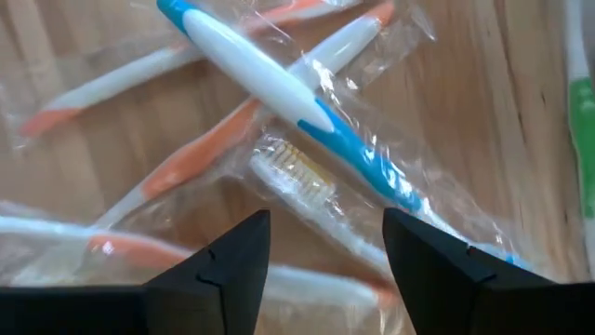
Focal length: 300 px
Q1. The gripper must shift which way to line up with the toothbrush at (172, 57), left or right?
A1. left

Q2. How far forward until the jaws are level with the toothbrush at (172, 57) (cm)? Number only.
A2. 2.7

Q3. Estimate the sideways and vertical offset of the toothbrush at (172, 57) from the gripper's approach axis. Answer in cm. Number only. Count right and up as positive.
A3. -6.1, 5.5

